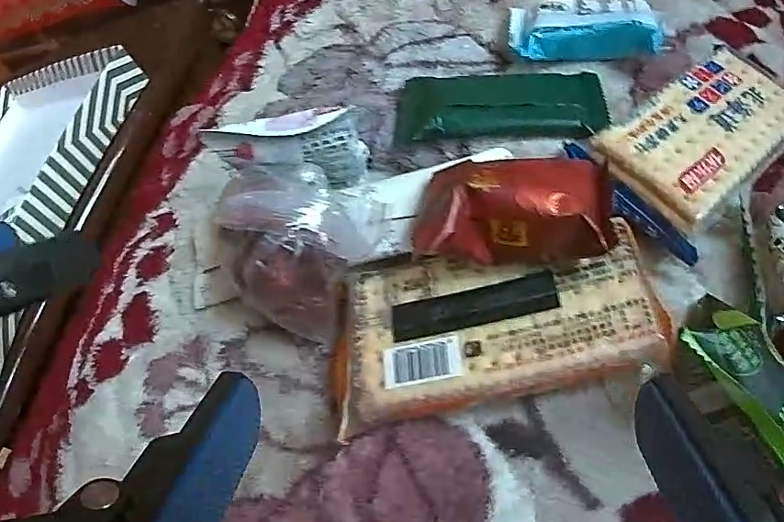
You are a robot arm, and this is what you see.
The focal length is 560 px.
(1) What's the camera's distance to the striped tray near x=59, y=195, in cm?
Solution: 30.1 centimetres.
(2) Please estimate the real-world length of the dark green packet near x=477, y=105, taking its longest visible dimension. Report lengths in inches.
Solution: 3.9 inches.
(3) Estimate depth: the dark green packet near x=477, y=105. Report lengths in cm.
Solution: 25.5 centimetres.
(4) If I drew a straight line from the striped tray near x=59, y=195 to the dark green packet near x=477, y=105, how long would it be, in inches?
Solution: 10.6 inches.
